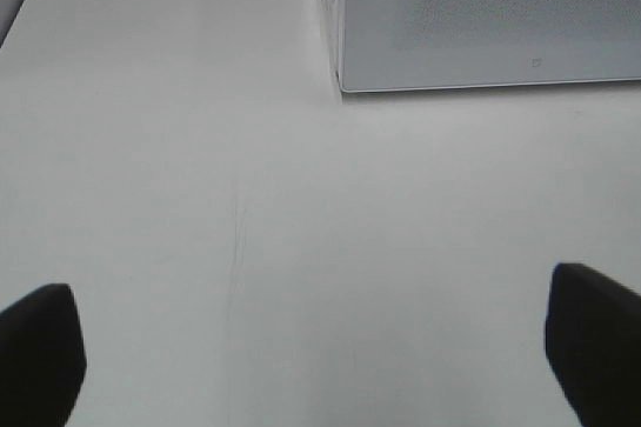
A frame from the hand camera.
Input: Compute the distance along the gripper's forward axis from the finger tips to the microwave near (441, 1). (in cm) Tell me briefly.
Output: 40.7 cm forward.
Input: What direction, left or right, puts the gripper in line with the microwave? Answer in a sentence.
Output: The answer is right.
